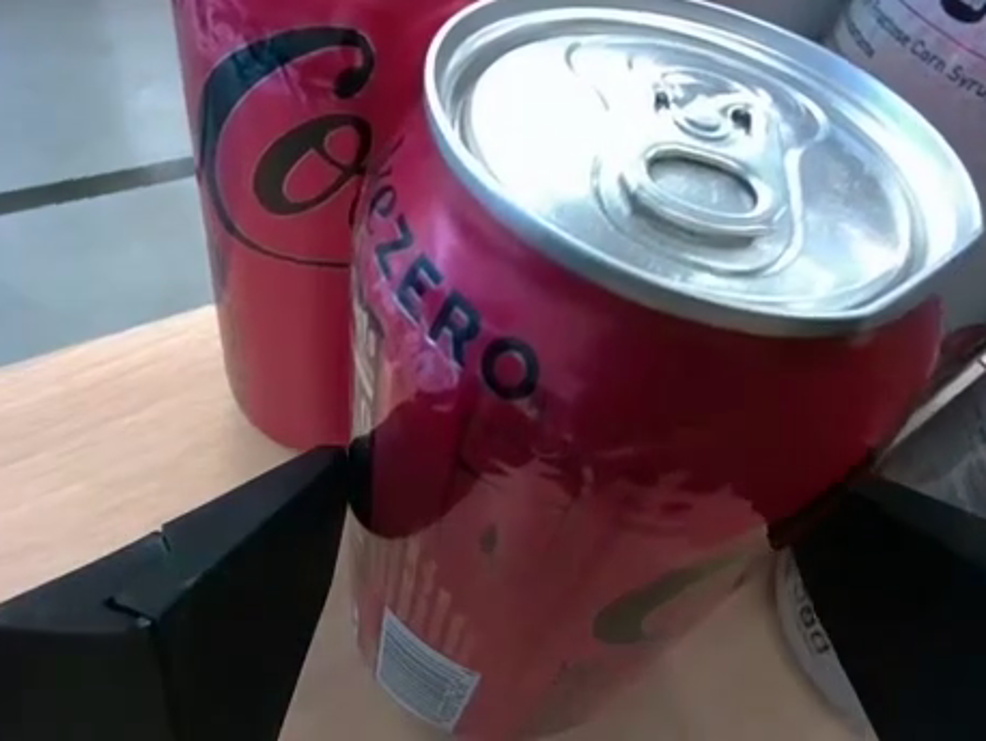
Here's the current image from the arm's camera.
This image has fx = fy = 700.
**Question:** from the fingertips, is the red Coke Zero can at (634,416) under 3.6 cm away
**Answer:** No.

